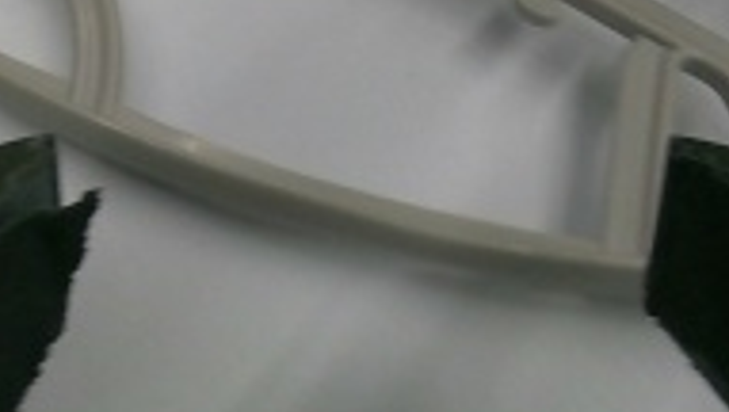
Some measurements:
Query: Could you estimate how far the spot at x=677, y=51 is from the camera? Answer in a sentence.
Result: I'd say 197 millimeters.
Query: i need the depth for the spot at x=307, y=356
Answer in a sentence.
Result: Its depth is about 155 millimeters.
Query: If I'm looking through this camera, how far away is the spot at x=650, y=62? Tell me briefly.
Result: About 196 millimeters from the camera.
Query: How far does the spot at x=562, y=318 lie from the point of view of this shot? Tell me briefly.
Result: Approximately 166 millimeters.
